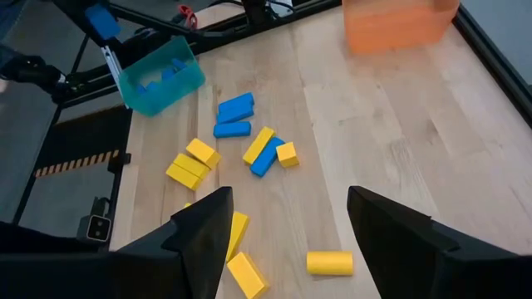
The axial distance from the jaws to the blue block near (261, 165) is thirty-three centimetres.
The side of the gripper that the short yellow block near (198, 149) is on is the left.
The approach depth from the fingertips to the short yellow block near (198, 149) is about thirty-eight centimetres.
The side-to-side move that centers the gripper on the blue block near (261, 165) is two centimetres left.
